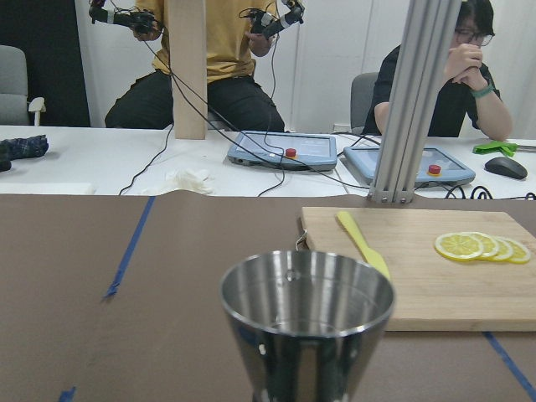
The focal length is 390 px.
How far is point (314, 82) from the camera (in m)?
2.415
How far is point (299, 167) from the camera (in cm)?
101.8
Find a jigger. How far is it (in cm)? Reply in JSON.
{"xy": [307, 311], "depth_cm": 12.6}
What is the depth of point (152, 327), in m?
0.390
